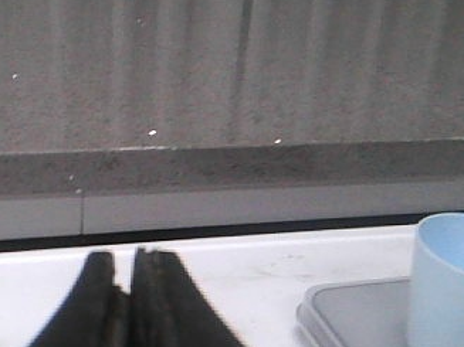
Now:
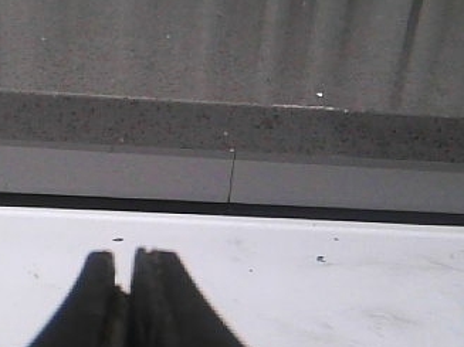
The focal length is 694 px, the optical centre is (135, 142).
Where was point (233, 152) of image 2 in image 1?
[80, 191]
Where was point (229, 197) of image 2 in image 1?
[81, 230]
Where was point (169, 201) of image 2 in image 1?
[26, 241]
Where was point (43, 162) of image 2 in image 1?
out of view
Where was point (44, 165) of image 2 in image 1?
out of view
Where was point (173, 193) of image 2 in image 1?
[29, 233]
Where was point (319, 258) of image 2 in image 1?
hidden
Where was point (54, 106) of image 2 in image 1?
out of view
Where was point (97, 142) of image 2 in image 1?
out of view
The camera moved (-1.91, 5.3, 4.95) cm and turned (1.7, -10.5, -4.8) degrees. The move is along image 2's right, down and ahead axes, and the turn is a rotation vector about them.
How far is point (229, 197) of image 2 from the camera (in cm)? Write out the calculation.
In image 1: (81, 230)
Lens distortion: small
With the camera's turn undone = (81, 230) rotated by (-1.7, 10.5, 4.8) degrees = (200, 252)
Disparity in y = 252 - 197 = 55 px
Pixels from centre = 252 - 142 = 110 px
Depth = (focal length * move down - pixels from centre * move ahead) / disparity = (694 * 5.3 - 110 * 4.95) / 55 = (3678.2 - 544.5) / 55 = 3133.7 / 55 = 57.0 cm
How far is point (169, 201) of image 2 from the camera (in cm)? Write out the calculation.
In image 1: (26, 241)
Lens distortion: small
With the camera's turn undone = (26, 241) rotated by (-1.7, 10.5, 4.8) degrees = (145, 257)
Disparity in y = 257 - 201 = 56 px
Pixels from centre = 257 - 142 = 115 px
Depth = (focal length * move down - pixels from centre * move ahead) / disparity = (694 * 5.3 - 115 * 4.95) / 56 = (3678.2 - 569.25) / 56 = 3108.95 / 56 = 55.5 cm
